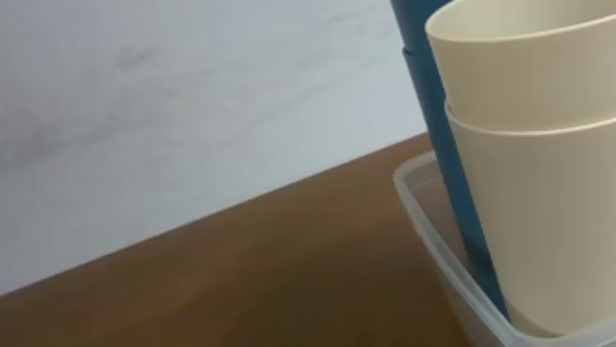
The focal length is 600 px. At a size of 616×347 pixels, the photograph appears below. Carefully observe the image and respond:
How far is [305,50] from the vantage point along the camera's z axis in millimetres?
609

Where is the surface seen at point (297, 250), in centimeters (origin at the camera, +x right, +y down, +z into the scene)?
(-0.7, 6.6, 52.1)

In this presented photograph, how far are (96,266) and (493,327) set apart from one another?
48.8 cm

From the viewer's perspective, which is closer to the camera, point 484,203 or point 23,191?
point 484,203

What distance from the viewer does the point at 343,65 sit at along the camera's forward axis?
0.62 meters

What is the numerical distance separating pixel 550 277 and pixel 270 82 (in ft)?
1.47

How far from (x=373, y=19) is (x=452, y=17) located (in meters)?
0.40

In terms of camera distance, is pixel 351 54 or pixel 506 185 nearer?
pixel 506 185

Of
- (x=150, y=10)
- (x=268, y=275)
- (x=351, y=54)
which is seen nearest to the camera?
(x=268, y=275)

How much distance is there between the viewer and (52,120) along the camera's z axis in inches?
23.36

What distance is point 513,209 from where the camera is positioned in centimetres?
19.9

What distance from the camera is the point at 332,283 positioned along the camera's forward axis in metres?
0.46

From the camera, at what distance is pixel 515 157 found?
0.19 m

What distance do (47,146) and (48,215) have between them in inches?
2.71

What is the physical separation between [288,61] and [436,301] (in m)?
0.31

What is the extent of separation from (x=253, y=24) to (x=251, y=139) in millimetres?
113

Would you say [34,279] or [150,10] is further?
[34,279]

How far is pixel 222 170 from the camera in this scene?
636 mm

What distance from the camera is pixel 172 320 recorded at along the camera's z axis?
49.1 cm

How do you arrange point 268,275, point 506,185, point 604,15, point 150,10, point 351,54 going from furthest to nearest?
1. point 351,54
2. point 150,10
3. point 268,275
4. point 604,15
5. point 506,185

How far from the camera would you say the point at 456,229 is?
0.35 metres

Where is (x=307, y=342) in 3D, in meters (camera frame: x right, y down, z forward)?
(0.000, 0.114, 0.406)

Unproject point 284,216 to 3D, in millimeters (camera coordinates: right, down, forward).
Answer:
(-19, 42, 583)
